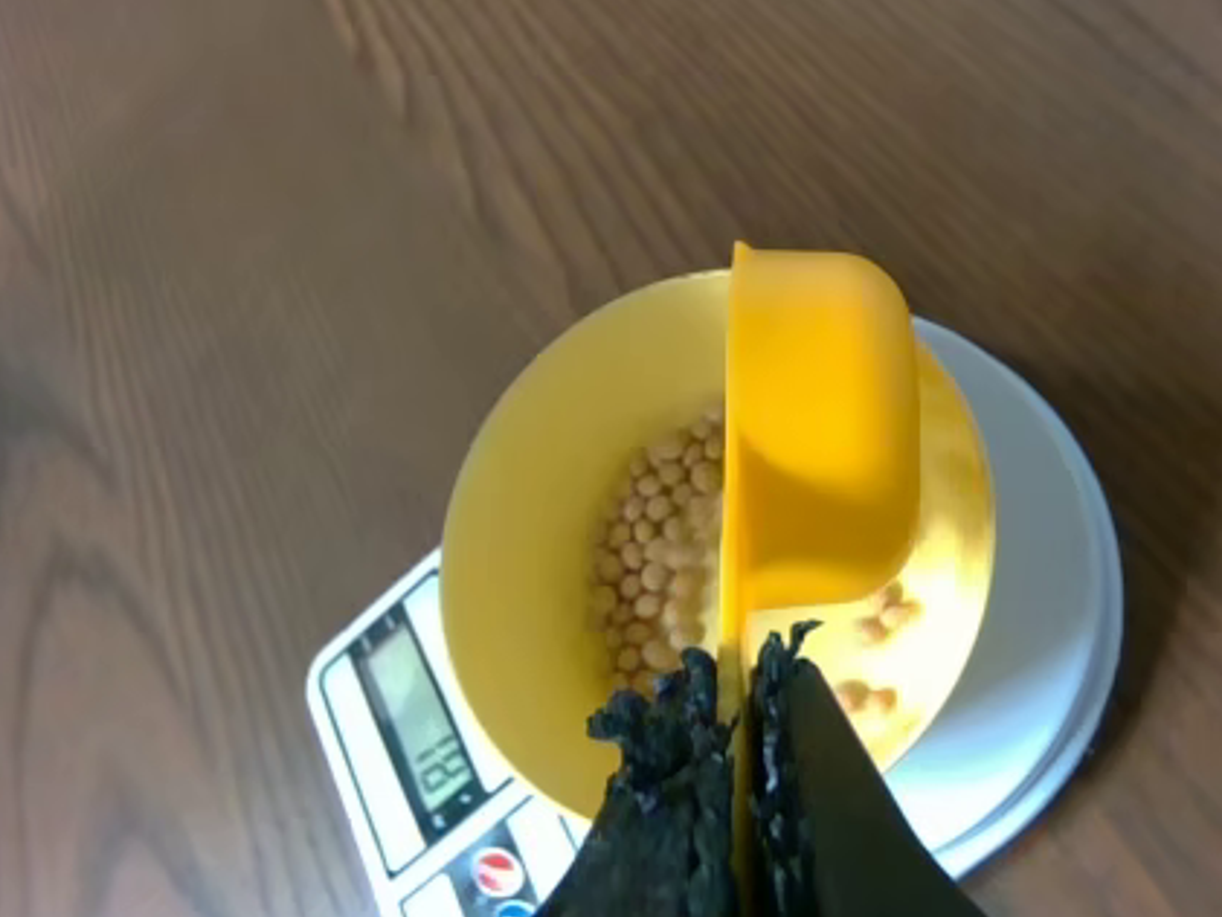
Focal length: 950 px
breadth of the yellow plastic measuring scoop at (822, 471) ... 3.0 centimeters.
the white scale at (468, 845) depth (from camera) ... 24.9 centimeters.
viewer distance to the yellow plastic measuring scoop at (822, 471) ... 14.0 centimeters.
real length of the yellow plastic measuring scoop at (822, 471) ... 5.7 centimeters.
